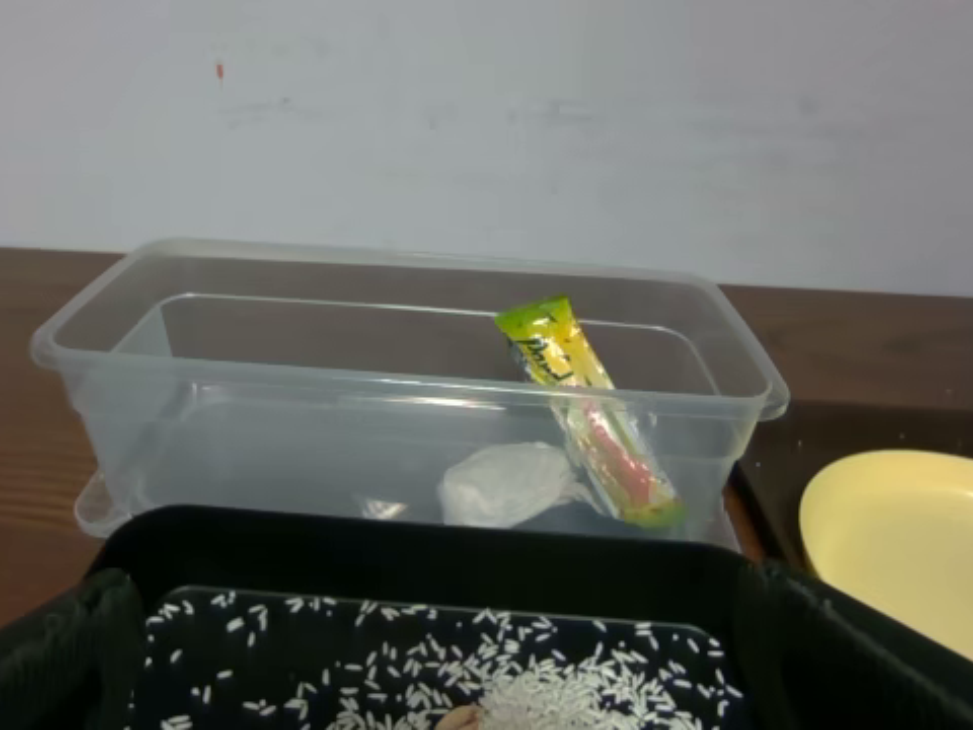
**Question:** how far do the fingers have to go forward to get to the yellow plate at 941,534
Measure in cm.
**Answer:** Close to 19.1 cm.

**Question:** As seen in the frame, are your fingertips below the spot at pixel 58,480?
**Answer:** Yes.

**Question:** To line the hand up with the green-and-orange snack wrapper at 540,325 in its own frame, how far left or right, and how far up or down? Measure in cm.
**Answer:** It's 5.5 cm right and 6.0 cm down in the gripper's frame.

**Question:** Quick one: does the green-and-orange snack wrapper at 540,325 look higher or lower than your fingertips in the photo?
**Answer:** The green-and-orange snack wrapper at 540,325 is higher in the photo.

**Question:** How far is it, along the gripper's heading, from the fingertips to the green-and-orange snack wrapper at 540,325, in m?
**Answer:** 0.248 m more.

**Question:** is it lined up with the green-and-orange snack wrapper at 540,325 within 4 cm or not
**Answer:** No.

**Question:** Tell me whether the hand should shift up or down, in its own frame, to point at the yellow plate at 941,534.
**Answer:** In gripper coordinates, the vertical direction toward the yellow plate at 941,534 is down.

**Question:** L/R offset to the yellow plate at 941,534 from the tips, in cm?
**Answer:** It's 26.0 cm right.

